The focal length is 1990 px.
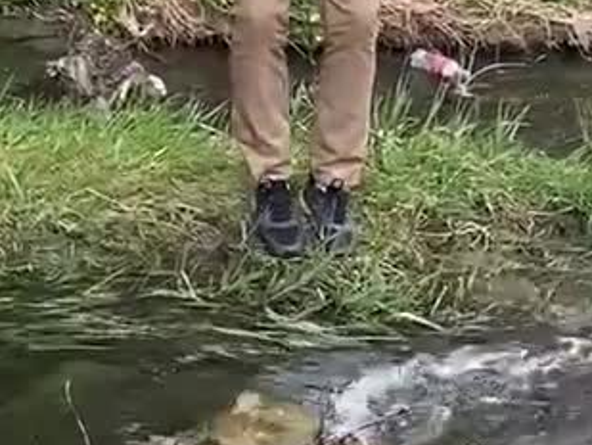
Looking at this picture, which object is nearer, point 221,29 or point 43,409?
point 43,409

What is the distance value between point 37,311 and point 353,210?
1.05 meters

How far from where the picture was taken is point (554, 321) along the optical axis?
5349 mm

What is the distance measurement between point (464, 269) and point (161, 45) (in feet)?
11.2

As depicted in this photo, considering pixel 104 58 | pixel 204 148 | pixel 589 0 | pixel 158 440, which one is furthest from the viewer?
pixel 589 0

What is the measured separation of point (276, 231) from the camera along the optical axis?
17.7 ft

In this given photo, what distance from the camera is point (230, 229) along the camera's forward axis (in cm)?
568

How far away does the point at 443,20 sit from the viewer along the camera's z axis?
9130 mm

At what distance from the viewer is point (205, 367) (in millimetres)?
4873

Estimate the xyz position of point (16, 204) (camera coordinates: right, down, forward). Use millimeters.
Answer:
(-806, -52, 5747)

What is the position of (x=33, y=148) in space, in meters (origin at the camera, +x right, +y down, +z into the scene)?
(-0.81, -0.23, 6.15)

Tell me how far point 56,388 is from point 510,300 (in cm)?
139

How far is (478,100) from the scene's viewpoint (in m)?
8.11

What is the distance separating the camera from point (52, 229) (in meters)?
5.67

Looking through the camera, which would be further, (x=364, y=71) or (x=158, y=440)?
(x=364, y=71)

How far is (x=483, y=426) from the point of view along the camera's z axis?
15.5ft

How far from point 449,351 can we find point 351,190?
672 millimetres

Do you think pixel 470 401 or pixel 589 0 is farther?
pixel 589 0

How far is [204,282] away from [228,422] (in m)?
1.02

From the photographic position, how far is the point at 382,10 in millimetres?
8981

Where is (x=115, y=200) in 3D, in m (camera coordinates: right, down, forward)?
(-0.53, -0.06, 5.83)

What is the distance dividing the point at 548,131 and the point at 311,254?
2.39 m

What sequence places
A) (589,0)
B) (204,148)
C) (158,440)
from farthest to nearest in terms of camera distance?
1. (589,0)
2. (204,148)
3. (158,440)
